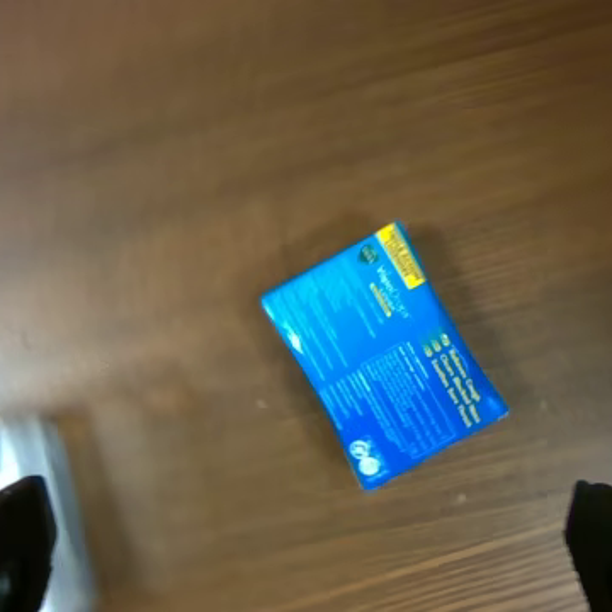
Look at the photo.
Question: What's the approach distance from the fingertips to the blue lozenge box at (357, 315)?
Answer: 17.5 centimeters

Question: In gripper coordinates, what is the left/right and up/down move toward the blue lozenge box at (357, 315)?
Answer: 1.5 centimeters to the right and 4.8 centimeters down

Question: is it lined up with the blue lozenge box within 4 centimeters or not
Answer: nope

